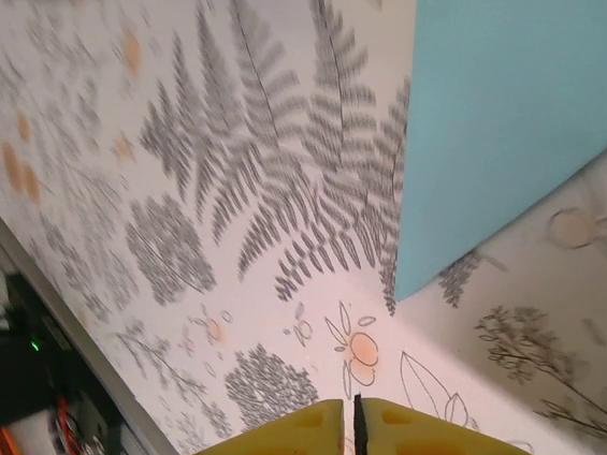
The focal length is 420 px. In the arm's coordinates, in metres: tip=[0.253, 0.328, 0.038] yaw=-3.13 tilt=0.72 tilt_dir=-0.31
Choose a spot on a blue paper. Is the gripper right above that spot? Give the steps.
Blue paper: at (526, 86)
Spot straight below the gripper: (418, 367)
Error right in the picture ~ 0.024 m
Error up in the picture ~ 0.069 m
Picture right, in the arm's axes = (cos(yaw), sin(yaw)) = (cos(-3.13), sin(-3.13)) = (-1.000, -0.012)
Picture up, in the arm's axes = (-sin(yaw), cos(yaw)) = (0.012, -1.000)
Move = error right * picture right + error up * picture up = 0.024 * (-1.000, -0.012) + 0.069 * (0.012, -1.000) = (-0.023, -0.069) m
Goal = tip + move = (0.253, 0.328) + (-0.023, -0.069) = (0.230, 0.259) m
Length of the move = sqrt((-0.023)**2 + (-0.069)**2) = 0.073 m
Lined up (within 0.02 m)? 0.073 >= 0.02, so no
